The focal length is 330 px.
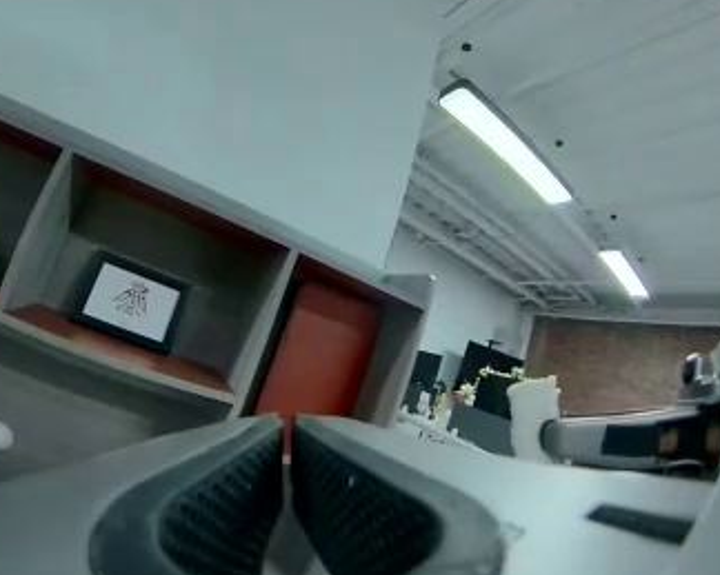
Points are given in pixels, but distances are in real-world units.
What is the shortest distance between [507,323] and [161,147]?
18.604ft

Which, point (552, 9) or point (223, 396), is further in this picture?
point (552, 9)

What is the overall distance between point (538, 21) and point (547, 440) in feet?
6.79

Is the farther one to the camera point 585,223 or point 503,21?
point 585,223

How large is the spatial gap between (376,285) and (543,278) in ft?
15.52

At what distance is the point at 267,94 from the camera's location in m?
0.55

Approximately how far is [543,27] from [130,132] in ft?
6.72

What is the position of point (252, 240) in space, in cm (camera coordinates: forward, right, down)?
(45.8, -15.4, -6.6)

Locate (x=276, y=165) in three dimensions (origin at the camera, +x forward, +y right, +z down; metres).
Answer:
(0.565, -0.147, -0.223)

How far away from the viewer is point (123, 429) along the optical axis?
1.416 ft

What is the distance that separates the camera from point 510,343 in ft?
17.82

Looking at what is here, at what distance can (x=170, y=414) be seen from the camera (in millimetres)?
472

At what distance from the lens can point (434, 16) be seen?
82.3 centimetres

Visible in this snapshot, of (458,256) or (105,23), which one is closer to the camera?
(105,23)

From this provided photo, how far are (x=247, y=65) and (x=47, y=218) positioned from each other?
45.3cm

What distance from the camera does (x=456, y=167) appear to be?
9.513 feet

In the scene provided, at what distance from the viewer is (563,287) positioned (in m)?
4.59

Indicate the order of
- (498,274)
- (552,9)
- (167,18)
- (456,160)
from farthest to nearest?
(498,274), (456,160), (552,9), (167,18)

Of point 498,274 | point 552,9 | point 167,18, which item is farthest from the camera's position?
point 498,274

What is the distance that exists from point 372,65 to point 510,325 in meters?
5.40

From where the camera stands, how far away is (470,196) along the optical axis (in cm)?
306.6

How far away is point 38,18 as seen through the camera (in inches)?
11.71

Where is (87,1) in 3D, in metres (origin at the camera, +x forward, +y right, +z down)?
(0.342, -0.468, -0.519)
